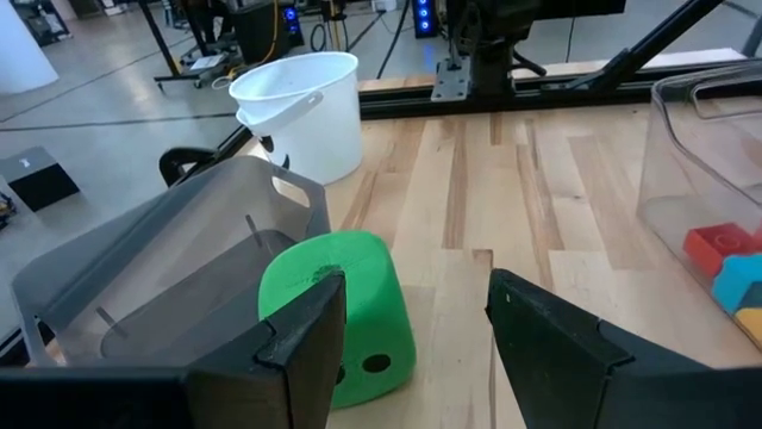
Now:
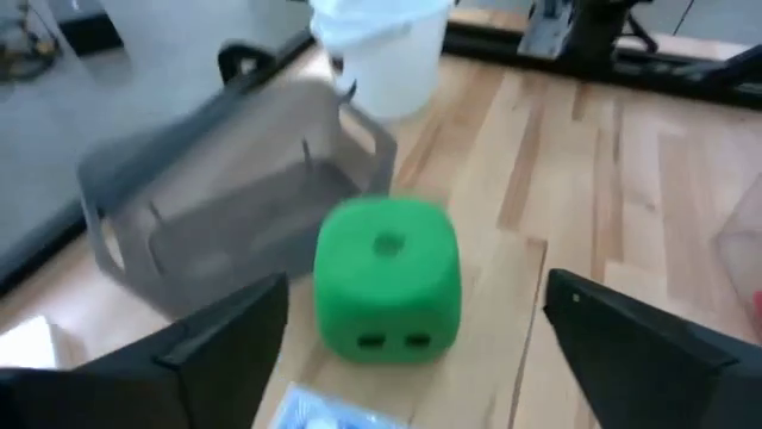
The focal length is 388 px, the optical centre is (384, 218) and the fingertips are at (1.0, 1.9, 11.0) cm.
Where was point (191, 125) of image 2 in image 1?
[137, 227]
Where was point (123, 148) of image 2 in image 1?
[67, 262]
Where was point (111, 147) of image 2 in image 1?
[50, 259]
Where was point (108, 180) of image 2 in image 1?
[53, 296]
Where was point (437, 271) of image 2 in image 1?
[373, 286]
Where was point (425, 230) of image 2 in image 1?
[358, 253]
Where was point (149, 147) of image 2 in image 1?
[97, 258]
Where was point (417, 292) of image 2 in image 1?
[356, 312]
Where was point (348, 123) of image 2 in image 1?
[282, 186]
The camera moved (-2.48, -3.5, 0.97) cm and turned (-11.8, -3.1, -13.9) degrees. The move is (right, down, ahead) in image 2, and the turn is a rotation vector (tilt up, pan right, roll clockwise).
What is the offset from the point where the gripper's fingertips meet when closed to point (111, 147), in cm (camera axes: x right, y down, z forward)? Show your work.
Match in image 1: (50, 259)
Lens distortion: small
With the camera's turn undone = (50, 259) rotated by (11.8, 3.1, 13.9) degrees = (88, 102)
Parallax in y = 102 - 147 = -45 px
Pixels from centre = 102 - 218 = -116 px
Depth = (focal length * move down - pixels from centre * move ahead) / parallax = (388 * (-3.5) - (-116) * 0.97) / (-45) = (-1358 - (-112.52)) / (-45) = -1245.48 / (-45) = 27.7 cm
Right of the camera ≈ -19.8 cm
Down from the camera ≈ -5.2 cm
From the fingertips = (right, down, depth) - fingertips = (-19.8, -5.2, 27.7) - (1.0, 1.9, 11.0) = (-20.8, -7.1, 16.7) cm
Between the fingers? no
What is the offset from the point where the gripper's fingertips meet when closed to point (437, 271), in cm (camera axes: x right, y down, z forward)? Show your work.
Match in image 1: (373, 286)
Lens distortion: small
With the camera's turn undone = (373, 286) rotated by (11.8, 3.1, 13.9) degrees = (388, 204)
Parallax in y = 204 - 271 = -67 px
Pixels from centre = 204 - 218 = -14 px
Depth = (focal length * move down - pixels from centre * move ahead) / parallax = (388 * (-3.5) - (-14) * 0.97) / (-67) = (-1358 - (-13.58)) / (-67) = -1344.42 / (-67) = 20.1 cm
Right of the camera = (x - centre x) * depth / focal length = (437 - 384) * 20.1 / 388 = 2.7 cm
Down from the camera = (y - centre y) * depth / focal length = (271 - 218) * 20.1 / 388 = 2.7 cm
From the fingertips = (right, down, depth) - fingertips = (2.7, 2.7, 20.1) - (1.0, 1.9, 11.0) = (1.7, 0.8, 9.1) cm
Between the fingers? no
